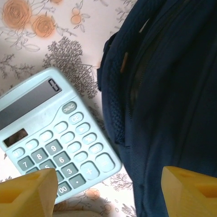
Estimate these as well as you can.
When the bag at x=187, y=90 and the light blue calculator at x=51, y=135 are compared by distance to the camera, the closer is the bag.
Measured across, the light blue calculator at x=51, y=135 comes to 5.7 in.
